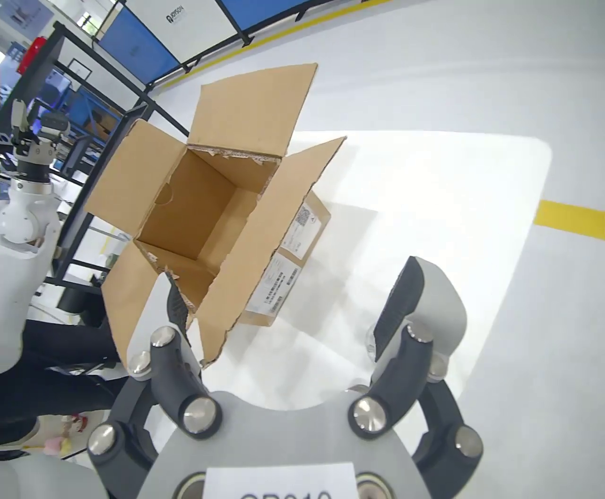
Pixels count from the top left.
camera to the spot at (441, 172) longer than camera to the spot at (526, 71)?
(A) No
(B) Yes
(A)
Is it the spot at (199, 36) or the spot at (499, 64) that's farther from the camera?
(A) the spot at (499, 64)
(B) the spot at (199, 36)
(B)
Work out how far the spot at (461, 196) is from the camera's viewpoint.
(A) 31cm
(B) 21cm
(A)
